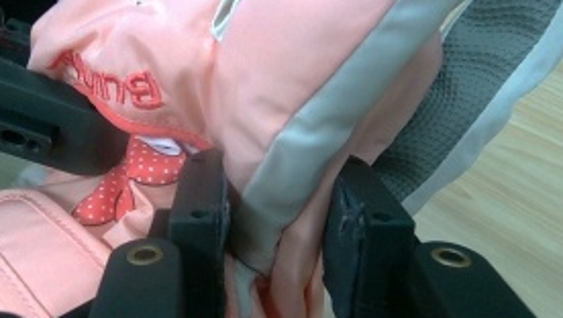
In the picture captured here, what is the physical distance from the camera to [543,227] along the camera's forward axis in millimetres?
286

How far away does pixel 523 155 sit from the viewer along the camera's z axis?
316 mm

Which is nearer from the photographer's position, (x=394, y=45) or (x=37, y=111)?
(x=394, y=45)

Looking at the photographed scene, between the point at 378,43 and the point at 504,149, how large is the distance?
0.927 feet

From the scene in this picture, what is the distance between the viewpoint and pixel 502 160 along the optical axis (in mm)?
316

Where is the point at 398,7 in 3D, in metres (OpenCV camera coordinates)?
(0.018, -0.024, 0.072)

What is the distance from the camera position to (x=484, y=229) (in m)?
0.289

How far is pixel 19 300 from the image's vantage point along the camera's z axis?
0.075 meters

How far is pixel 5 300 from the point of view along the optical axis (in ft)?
0.247

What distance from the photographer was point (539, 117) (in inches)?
13.09

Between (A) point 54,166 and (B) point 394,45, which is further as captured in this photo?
(A) point 54,166

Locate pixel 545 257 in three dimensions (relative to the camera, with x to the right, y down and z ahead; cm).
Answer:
(15.2, 5.8, 27.5)

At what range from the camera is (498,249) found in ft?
0.922

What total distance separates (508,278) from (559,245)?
0.123ft

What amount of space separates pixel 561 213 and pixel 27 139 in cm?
30.0

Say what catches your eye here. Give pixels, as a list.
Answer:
- glove [284,45]
- red dotted bow [125,184]

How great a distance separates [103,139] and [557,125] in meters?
0.322
